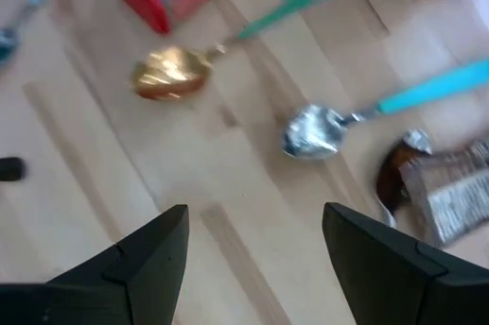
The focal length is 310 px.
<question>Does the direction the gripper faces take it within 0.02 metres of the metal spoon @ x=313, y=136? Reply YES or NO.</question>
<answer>NO</answer>
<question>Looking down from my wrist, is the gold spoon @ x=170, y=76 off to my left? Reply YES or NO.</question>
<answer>YES</answer>
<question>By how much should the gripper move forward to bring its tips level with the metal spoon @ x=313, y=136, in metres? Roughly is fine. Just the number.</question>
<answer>0.13</answer>
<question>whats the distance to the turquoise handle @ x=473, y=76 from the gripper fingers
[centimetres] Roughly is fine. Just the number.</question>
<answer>24</answer>
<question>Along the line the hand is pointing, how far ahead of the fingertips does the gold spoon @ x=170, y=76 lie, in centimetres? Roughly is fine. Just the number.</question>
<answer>13</answer>
